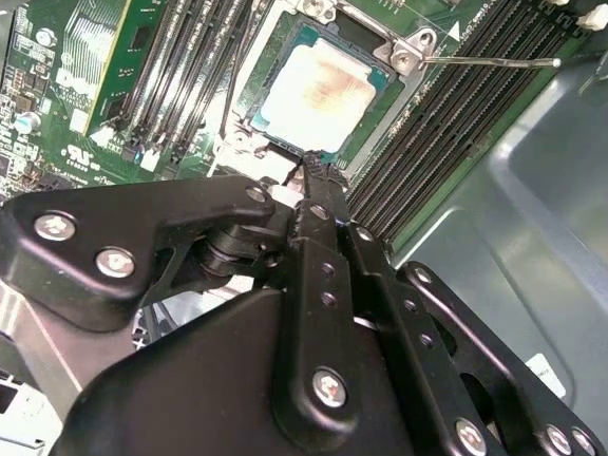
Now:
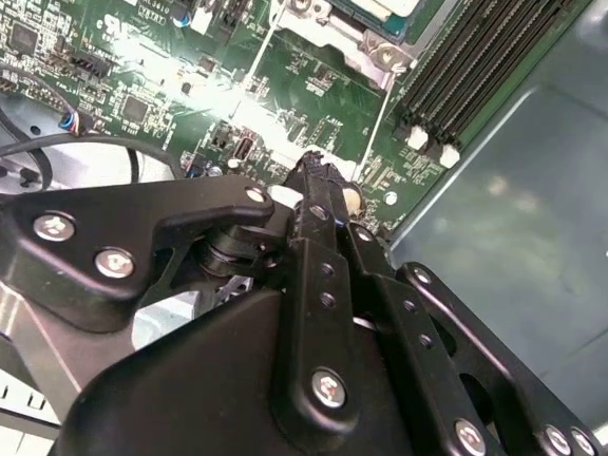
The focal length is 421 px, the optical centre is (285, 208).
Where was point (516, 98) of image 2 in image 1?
[441, 212]
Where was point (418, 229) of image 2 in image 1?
hidden
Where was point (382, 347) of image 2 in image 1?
on the gripper
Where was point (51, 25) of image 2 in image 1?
[20, 153]
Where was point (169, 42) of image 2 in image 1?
[126, 167]
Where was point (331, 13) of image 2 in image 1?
[268, 148]
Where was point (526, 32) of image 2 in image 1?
[445, 160]
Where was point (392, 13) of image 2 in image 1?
[321, 149]
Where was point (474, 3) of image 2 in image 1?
[396, 138]
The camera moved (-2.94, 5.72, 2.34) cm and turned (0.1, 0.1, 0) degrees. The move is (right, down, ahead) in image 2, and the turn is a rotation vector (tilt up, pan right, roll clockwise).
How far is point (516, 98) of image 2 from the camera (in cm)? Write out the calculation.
In image 1: (441, 212)
Lens distortion: small
Without the rotation = (441, 212) rotated by (-0.1, -0.1, 0) degrees = (440, 213)
Shift in y = 213 - 98 = 115 px
Pixels from centre = 213 - 208 = 5 px
Depth = (focal length × move down - pixels from centre × move ahead) / shift = (421 × 5.72 - 5 × 2.34) / 115 = (2408.12 - 11.7) / 115 = 2396.42 / 115 = 20.8 cm
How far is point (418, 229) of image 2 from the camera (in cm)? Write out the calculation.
In image 1: hidden, so can't triangulate
Estimated depth ≈ 23.8 cm
